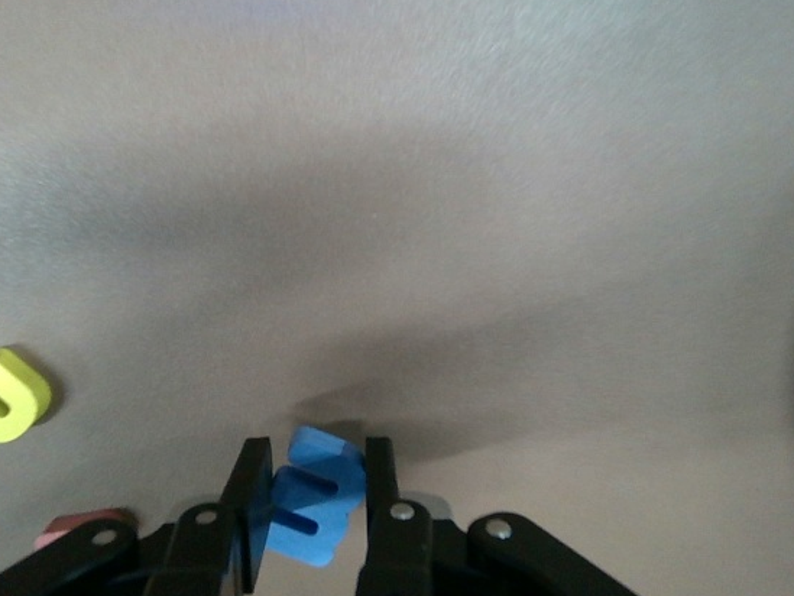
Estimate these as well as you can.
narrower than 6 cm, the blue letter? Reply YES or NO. YES.
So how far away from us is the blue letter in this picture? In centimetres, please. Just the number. 15.0
